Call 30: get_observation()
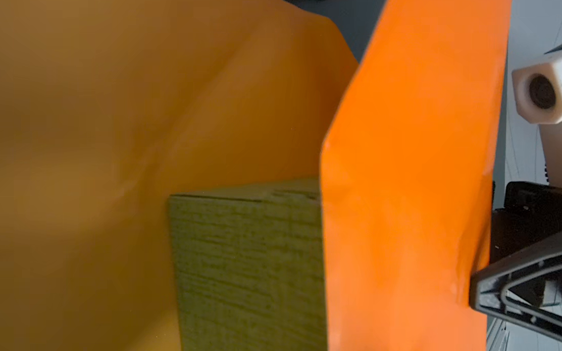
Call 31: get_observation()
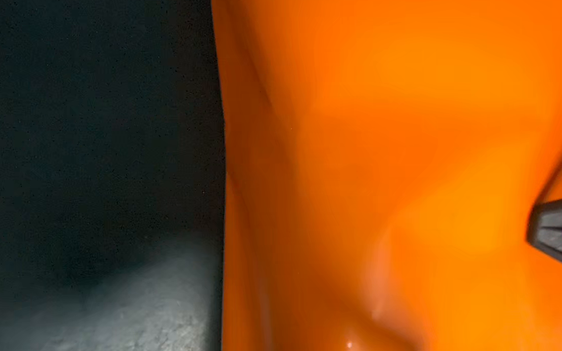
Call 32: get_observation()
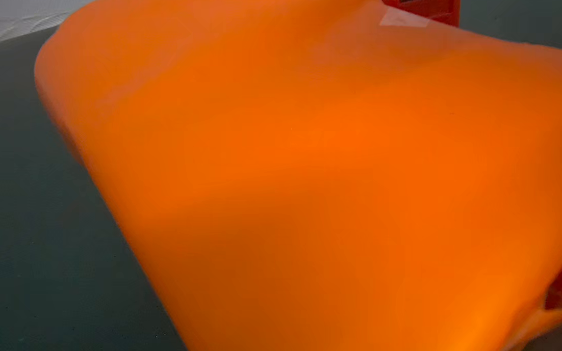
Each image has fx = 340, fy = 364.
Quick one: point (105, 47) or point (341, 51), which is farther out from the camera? Point (105, 47).
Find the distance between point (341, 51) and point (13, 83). Around 33.8 cm.
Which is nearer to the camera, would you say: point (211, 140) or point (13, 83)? Point (211, 140).
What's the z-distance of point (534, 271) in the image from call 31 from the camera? Around 10.8 cm.
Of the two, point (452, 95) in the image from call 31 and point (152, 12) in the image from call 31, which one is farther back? Point (152, 12) in the image from call 31.
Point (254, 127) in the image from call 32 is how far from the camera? Around 9.7 cm.
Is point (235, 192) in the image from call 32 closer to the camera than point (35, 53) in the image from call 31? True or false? True.
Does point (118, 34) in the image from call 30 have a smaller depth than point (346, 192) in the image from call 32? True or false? False.
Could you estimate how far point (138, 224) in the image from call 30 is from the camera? Around 11.4 cm.
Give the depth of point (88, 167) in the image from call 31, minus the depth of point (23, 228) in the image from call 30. 3.7 cm.
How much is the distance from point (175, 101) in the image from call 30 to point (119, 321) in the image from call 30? Around 6.7 cm.
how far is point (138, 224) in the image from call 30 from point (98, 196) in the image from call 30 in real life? Around 1.3 cm.
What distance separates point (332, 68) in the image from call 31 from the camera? Around 7.0 cm.
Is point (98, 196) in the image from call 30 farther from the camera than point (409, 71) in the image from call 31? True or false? True.
